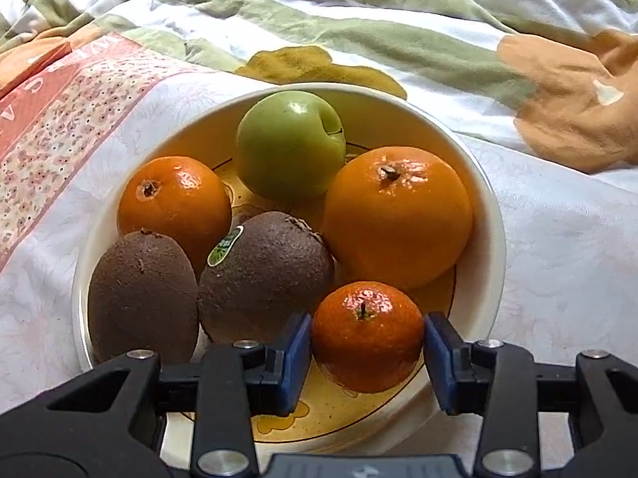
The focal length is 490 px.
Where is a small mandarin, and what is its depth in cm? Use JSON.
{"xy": [367, 335], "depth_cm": 12.9}
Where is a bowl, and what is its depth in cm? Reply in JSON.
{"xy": [487, 225], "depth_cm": 19.2}
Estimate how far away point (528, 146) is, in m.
0.482
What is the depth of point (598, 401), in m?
0.071
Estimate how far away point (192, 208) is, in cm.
20.9
